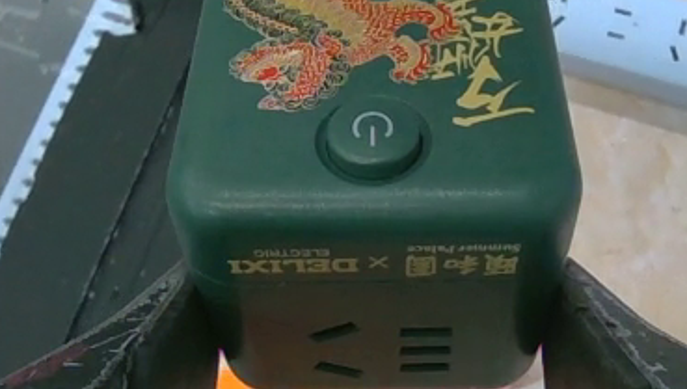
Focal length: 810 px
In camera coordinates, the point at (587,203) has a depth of 38.2 centimetres.
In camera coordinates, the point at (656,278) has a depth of 36.9 centimetres.
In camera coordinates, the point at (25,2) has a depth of 45.5 centimetres.
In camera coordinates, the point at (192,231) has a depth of 10.8 centimetres.
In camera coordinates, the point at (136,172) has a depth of 42.1 centimetres.
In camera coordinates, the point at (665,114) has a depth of 38.5 centimetres.
